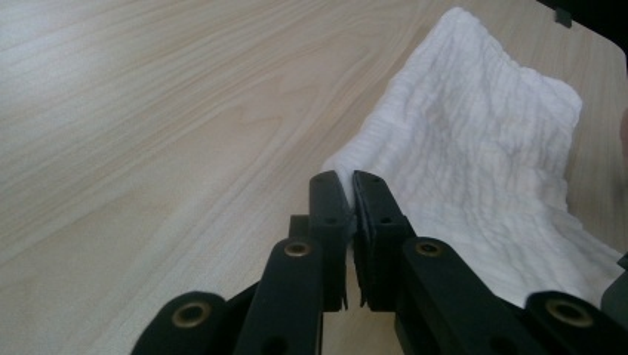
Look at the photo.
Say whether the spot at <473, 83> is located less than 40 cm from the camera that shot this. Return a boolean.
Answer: true
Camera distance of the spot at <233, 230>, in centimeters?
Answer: 14.6 cm
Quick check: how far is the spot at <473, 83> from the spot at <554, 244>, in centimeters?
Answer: 11.9 cm
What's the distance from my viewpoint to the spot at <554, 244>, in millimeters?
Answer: 177 mm
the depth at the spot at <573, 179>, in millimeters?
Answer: 231 mm
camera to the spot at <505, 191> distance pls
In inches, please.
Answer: 7.8 in
